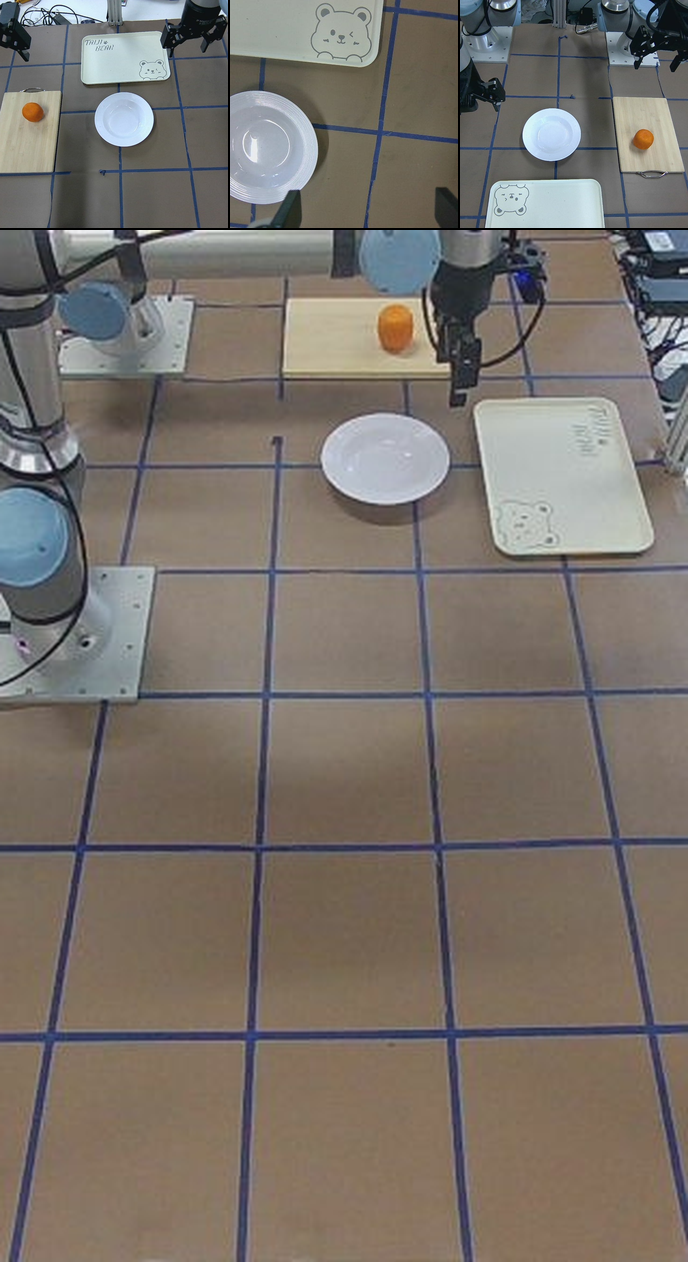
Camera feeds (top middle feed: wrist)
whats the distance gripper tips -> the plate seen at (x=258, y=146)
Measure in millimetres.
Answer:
347 mm
